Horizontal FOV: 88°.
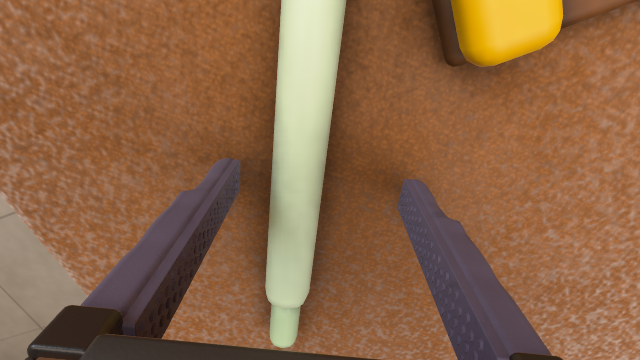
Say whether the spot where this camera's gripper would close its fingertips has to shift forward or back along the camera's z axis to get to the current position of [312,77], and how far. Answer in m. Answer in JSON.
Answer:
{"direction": "back", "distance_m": 0.032}

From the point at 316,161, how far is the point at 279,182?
0.067 ft

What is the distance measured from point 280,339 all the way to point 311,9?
184mm

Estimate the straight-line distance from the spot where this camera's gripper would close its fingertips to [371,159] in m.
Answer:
0.03

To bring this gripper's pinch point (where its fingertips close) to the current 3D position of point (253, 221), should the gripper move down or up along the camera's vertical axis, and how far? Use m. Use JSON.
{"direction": "down", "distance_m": 0.022}

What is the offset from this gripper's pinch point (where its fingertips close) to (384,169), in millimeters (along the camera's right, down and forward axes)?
(34, -8, 12)

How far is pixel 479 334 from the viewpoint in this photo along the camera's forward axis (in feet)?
0.28

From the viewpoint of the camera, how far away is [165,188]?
0.19 meters

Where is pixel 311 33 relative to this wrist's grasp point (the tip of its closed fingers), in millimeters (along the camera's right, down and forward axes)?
(-4, -59, -39)

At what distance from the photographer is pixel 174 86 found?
0.16 meters

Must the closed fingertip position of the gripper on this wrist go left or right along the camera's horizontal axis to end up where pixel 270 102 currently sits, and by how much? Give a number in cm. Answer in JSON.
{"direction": "left", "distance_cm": 2.5}

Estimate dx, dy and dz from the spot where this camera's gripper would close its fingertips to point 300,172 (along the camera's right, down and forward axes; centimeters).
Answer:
(-1.0, -0.6, -1.5)

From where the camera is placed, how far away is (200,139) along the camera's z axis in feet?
0.57

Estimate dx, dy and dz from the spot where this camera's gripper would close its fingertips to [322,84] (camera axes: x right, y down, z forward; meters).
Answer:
(0.001, -0.042, -0.030)

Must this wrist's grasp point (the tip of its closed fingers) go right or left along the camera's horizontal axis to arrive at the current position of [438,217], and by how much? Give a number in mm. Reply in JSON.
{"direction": "right", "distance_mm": 46}

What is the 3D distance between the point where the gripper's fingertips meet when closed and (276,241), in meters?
0.04

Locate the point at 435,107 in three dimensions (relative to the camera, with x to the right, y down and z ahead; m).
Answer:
(0.058, -0.036, 0.166)

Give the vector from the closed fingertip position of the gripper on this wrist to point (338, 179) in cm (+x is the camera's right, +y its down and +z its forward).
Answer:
(1.0, -0.2, 1.5)

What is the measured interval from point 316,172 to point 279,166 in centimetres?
1.7

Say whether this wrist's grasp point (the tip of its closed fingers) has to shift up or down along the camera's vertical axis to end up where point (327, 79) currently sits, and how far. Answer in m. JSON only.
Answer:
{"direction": "up", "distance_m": 0.044}
